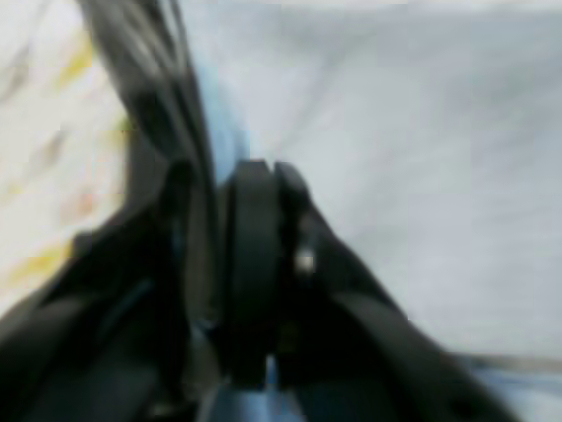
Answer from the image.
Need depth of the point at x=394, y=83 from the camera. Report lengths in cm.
17.8 cm
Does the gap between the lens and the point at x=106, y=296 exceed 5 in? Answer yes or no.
no
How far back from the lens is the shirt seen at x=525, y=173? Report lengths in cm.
17.0 cm
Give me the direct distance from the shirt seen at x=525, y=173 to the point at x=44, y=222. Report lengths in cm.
15.7 cm
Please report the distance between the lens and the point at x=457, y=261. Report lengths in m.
0.168 m
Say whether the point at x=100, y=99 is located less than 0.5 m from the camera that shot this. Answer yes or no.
yes
